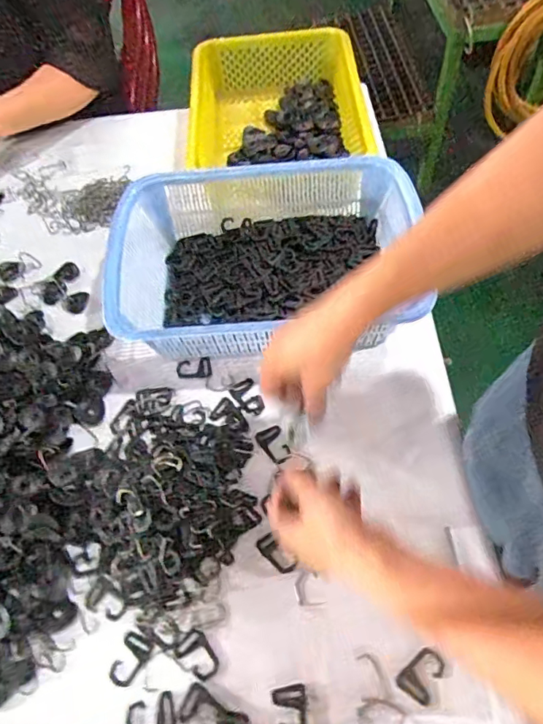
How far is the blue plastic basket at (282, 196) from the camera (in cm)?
63.4
